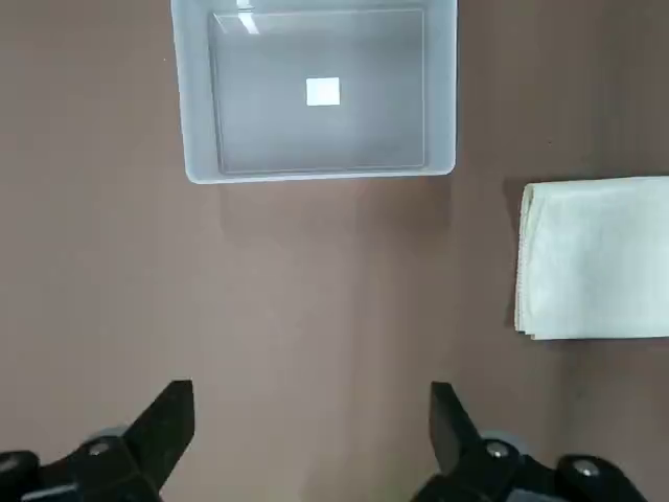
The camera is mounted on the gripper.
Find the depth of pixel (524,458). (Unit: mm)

95

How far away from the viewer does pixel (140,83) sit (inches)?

22.1

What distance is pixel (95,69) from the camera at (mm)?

557

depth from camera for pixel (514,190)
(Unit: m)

0.589

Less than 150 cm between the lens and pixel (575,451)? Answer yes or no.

yes

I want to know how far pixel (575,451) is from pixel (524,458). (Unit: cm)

71.6

